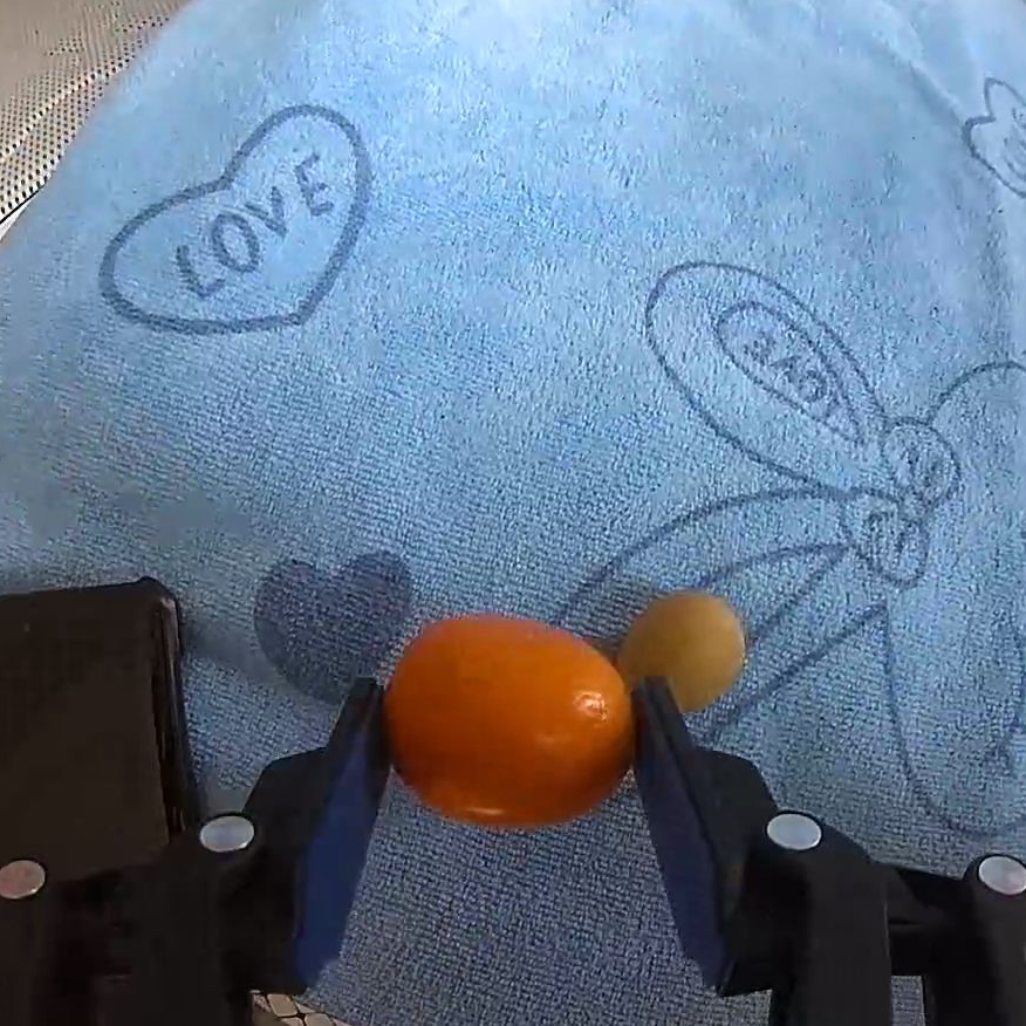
less depth (the orange fruit at 506,719 vs the small matte yellow-orange round fruit at 689,640): The orange fruit.
spatial distance the orange fruit at 506,719 to the small matte yellow-orange round fruit at 689,640: 2 inches.
